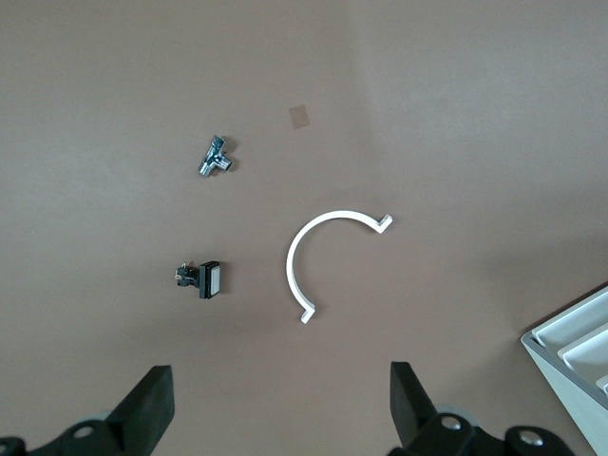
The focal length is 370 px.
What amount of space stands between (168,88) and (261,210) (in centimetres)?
21.8

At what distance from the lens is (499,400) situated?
0.561 metres

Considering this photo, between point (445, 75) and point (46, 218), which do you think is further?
point (46, 218)

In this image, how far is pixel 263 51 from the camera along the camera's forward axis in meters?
0.510

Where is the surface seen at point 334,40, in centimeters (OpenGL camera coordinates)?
(3.8, 26.4, -50.4)

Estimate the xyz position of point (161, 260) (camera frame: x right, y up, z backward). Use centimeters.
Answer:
(-22.0, -4.3, -55.7)

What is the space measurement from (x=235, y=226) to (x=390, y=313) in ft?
0.874

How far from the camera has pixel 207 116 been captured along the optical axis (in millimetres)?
525

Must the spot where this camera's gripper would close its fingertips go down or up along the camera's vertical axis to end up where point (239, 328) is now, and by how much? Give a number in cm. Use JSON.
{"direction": "down", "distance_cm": 8.6}

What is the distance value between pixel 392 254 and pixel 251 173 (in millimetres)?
237

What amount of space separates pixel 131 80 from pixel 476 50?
0.484 m

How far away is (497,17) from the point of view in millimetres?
490

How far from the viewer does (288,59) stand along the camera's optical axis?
510 millimetres

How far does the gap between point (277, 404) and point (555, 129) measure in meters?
0.574

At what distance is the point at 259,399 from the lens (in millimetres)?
580

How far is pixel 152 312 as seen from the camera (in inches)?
22.41

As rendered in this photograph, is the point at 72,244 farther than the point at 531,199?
Yes

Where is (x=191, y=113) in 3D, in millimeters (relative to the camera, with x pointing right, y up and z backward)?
(-166, 170, -526)

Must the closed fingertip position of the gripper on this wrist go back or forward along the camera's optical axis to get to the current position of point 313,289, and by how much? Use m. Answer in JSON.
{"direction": "forward", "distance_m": 0.388}

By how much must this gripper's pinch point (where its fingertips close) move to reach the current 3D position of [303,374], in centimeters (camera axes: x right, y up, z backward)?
(0.5, -15.9, -40.7)

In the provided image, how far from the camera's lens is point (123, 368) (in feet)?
1.916

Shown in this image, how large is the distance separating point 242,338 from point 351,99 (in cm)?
39.0

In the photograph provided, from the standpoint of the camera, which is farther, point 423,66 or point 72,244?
point 72,244

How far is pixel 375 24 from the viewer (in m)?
0.499

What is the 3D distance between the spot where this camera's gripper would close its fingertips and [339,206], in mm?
387
